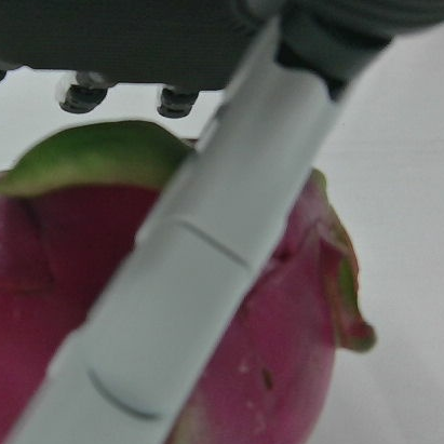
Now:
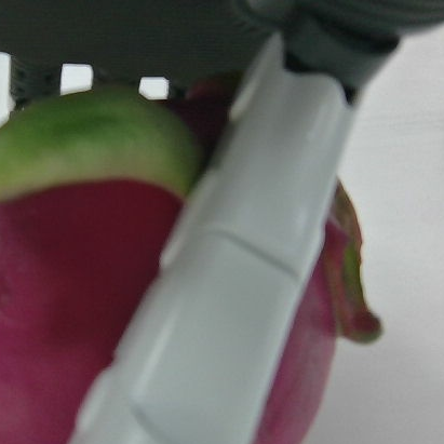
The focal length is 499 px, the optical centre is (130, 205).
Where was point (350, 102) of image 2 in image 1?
on the gripper
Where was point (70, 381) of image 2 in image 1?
out of view
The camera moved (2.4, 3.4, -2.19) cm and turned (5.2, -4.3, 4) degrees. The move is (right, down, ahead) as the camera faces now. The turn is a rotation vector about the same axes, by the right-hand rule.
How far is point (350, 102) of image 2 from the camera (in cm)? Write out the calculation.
Match in image 1: it moves with the camera, so can't triangulate
Depth by eye ≈ 7.7 cm
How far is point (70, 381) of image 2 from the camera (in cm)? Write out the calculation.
Match in image 1: out of view, so can't triangulate
Depth by eye ≈ 8.7 cm
